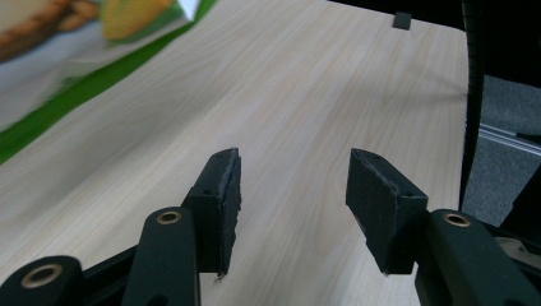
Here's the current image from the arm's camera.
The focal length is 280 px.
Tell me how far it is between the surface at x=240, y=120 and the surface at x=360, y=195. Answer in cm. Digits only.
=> 15.2
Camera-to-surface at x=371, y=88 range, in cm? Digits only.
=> 26.1
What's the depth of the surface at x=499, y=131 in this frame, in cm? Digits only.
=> 111.4
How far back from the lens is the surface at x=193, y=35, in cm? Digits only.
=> 32.2
